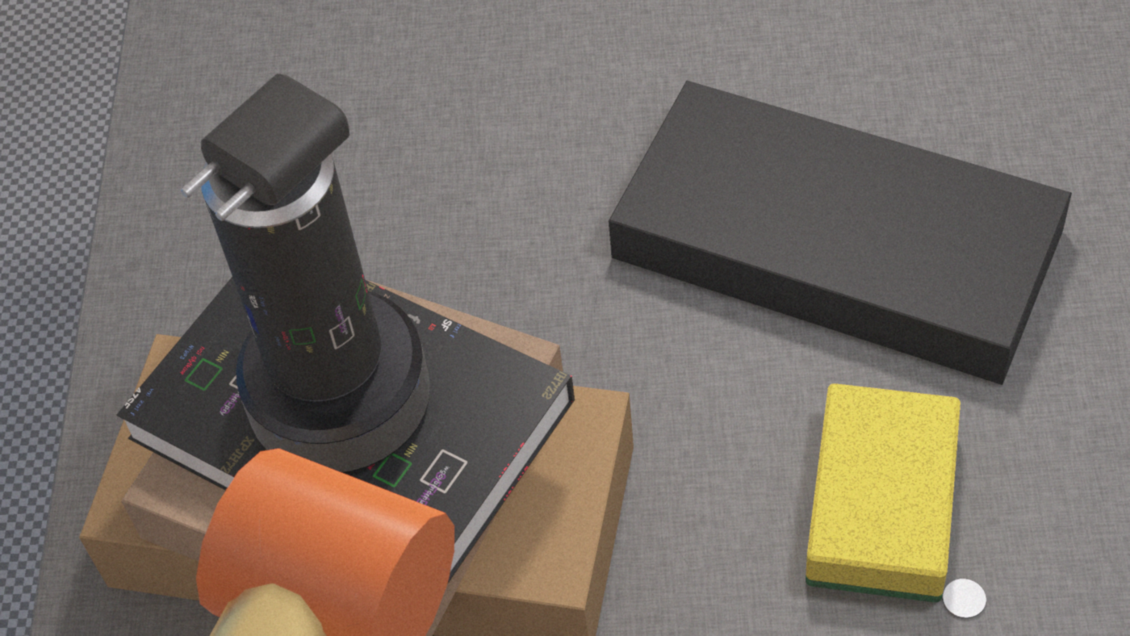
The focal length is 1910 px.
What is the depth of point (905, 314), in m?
0.99
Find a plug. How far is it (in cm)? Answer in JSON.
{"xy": [271, 143], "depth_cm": 73.1}
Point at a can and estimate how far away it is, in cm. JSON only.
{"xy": [301, 284], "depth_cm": 77.2}
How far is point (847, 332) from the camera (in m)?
1.02
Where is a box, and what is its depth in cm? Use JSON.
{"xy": [842, 229], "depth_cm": 102.2}
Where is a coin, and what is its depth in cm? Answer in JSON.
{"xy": [964, 599], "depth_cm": 92.9}
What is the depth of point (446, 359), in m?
0.90
